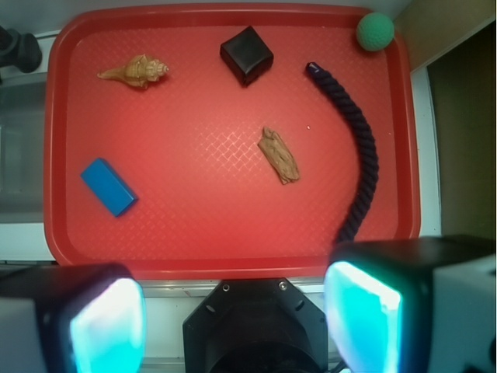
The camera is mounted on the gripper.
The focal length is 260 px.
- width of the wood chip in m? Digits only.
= 0.025
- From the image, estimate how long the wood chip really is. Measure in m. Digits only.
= 0.062
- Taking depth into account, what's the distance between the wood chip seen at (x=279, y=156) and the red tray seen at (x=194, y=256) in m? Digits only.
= 0.141
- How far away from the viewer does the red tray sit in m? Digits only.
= 0.277
